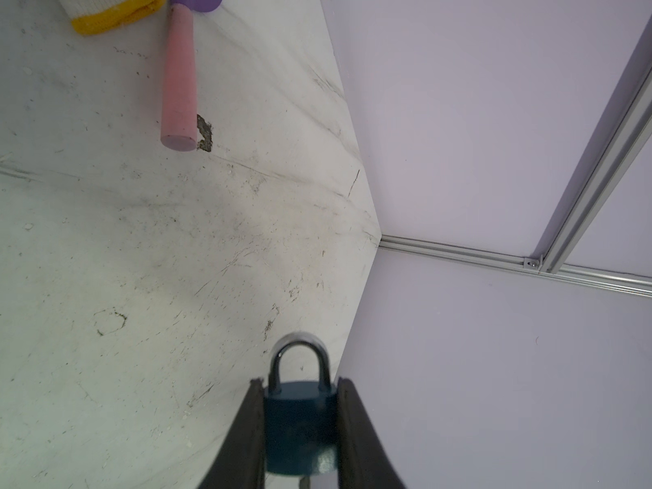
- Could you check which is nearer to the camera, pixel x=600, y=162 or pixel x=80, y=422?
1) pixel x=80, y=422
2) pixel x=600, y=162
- 1
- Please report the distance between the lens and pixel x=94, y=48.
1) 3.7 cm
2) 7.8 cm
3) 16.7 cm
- 3
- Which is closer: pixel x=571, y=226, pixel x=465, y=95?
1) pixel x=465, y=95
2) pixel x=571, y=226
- 1
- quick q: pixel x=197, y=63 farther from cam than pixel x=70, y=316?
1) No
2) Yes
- 2
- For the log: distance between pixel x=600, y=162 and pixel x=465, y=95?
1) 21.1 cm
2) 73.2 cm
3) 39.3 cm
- 1
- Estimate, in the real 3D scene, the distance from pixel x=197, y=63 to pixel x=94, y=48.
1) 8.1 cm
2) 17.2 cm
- 1
